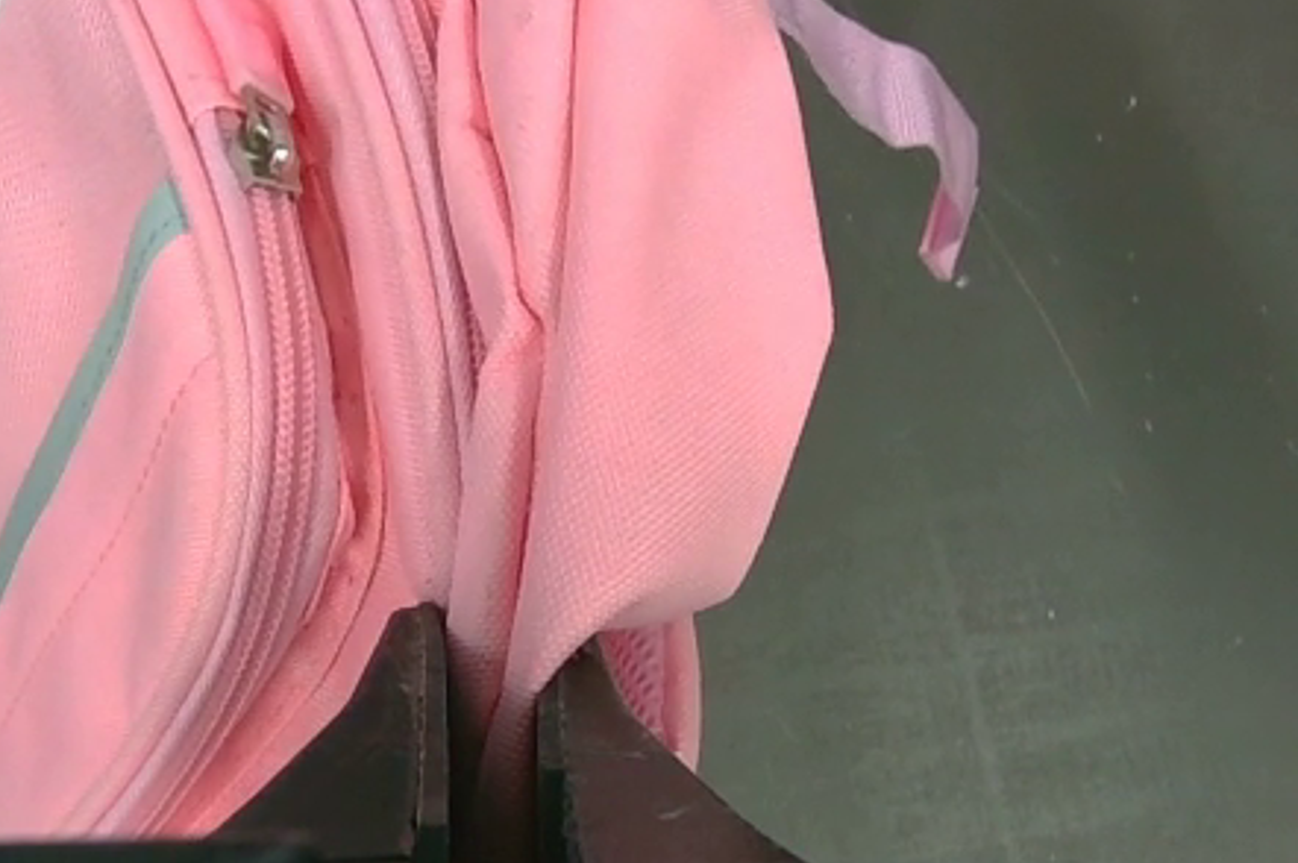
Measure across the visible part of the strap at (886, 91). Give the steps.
Real size ≈ 3.5 cm
Endpoints: (850, 114), (930, 64)
Size in the image = √((930 − 850)² + (114 − 64)²) = 94 px
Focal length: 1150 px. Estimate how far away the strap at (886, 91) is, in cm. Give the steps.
Depth = focal length × real size ÷ size in the image = 1150 × 3.5 ÷ 94 = 42.8 cm
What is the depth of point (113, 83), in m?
0.159
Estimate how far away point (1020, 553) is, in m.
0.410
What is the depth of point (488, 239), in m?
0.132
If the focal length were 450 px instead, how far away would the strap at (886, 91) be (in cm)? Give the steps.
Depth = focal length × real size ÷ size in the image = 450 × 3.5 ÷ 94 = 16.8 cm
